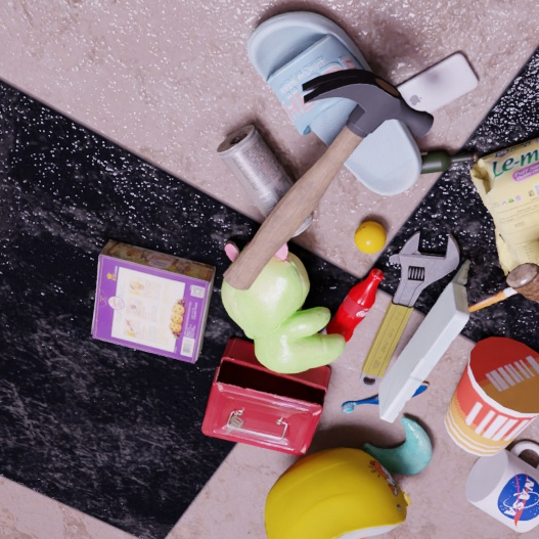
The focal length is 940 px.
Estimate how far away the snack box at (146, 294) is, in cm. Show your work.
Edge pixels: (96, 286), (207, 315)
Real size across the line of sight ≈ 15.3 cm
Size in pixels = √((207 − 96)² + (315 − 286)²) = 115 px
Depth = focal length × real size ÷ size in pixels = 940 × 15.3 ÷ 115 = 125.1 cm
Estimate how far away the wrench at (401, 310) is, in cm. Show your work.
Edge pixels: (455, 237), (360, 375)
Real size across the line of sight ≈ 22.0 cm
Size in pixels = √((455 − 360)² + (375 − 237)²) = 168 px
Depth = focal length × real size ÷ size in pixels = 940 × 22.0 ÷ 168 = 123.1 cm
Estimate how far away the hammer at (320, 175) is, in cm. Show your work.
Edge pixels: (224, 283), (422, 111)
Real size across the line of sight ≈ 29.1 cm
Size in pixels = √((422 − 224)² + (283 − 111)²) = 262 px
Depth = focal length × real size ÷ size in pixels = 940 × 29.1 ÷ 262 = 104.4 cm
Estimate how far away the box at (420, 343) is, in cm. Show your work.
Edge pixels: (466, 290), (379, 416)
Real size across the line of sight ≈ 19.4 cm
Size in pixels = √((466 − 379)² + (416 − 290)²) = 153 px
Depth = focal length × real size ÷ size in pixels = 940 × 19.4 ÷ 153 = 119.2 cm
